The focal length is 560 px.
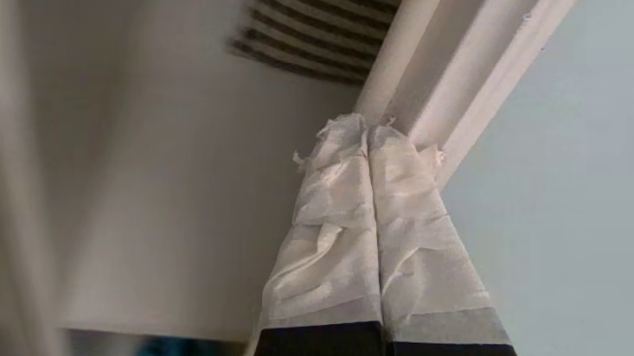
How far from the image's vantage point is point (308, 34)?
1.855 feet

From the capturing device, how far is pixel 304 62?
0.581 meters

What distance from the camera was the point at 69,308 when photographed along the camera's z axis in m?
0.422

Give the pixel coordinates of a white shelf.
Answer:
(149,321)

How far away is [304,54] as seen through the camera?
1.896ft
